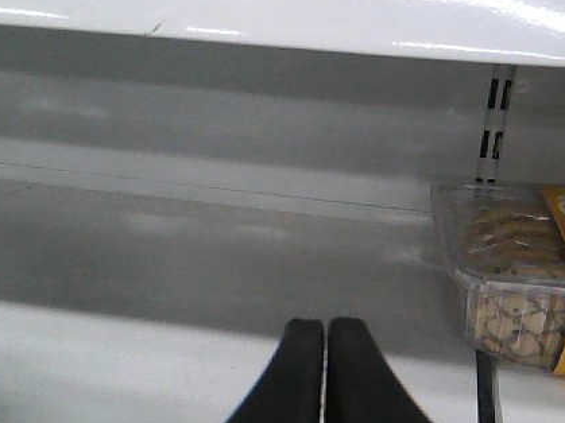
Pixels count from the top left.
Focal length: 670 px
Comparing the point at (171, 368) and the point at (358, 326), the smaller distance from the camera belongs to the point at (358, 326).
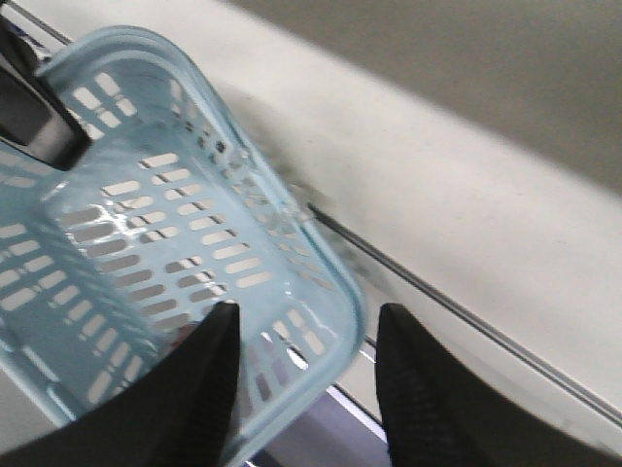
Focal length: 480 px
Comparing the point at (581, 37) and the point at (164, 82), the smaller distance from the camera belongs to the point at (164, 82).
